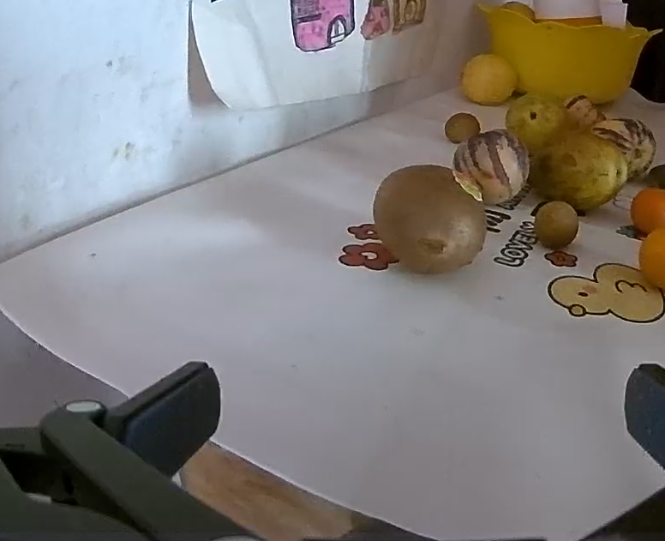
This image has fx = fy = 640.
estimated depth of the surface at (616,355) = 9.9 inches
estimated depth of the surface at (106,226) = 12.9 inches
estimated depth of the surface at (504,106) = 25.4 inches
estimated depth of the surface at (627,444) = 7.9 inches
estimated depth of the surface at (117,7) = 12.2 inches
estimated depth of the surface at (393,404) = 8.9 inches
